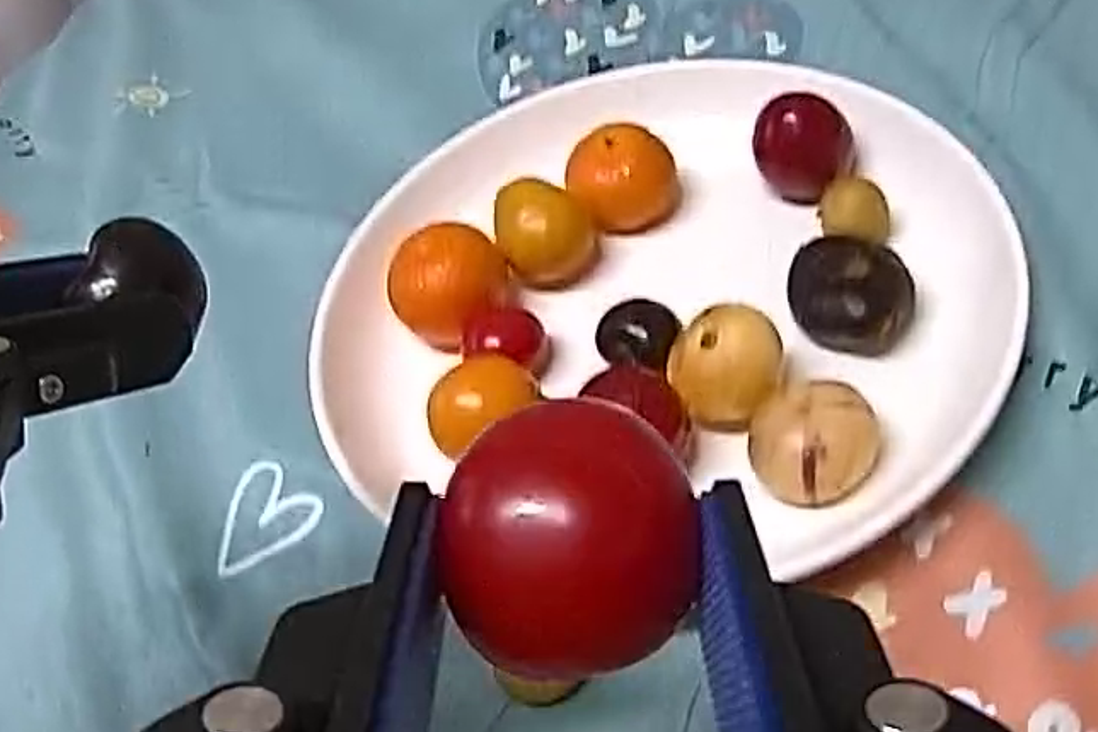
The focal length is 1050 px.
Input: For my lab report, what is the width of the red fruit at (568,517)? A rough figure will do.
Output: around 29 mm
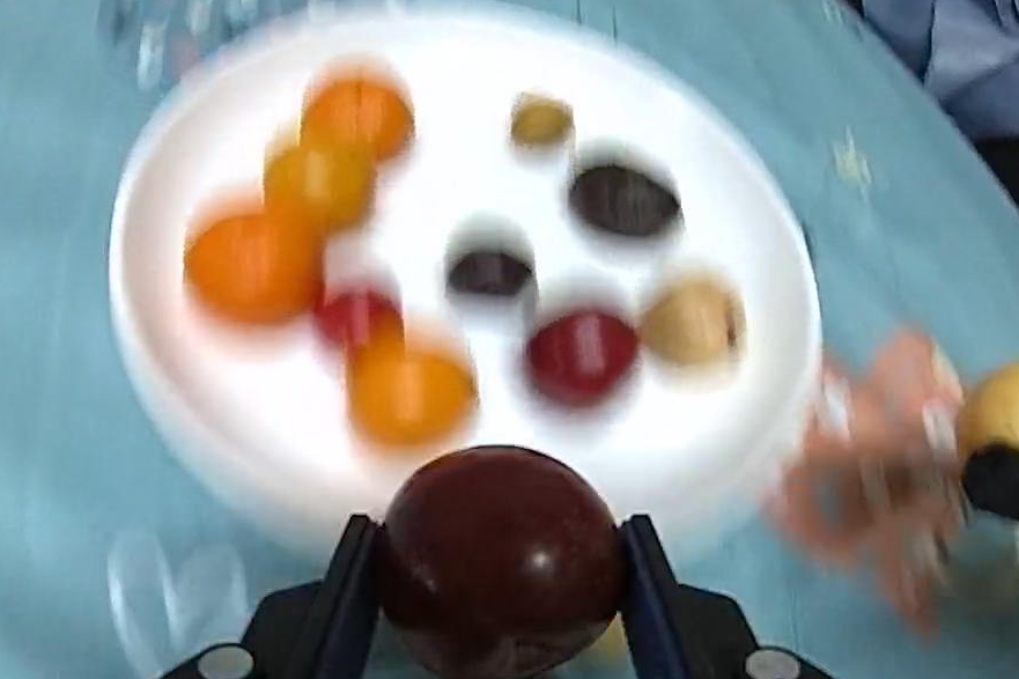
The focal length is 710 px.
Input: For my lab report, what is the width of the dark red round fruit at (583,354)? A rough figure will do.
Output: around 30 mm
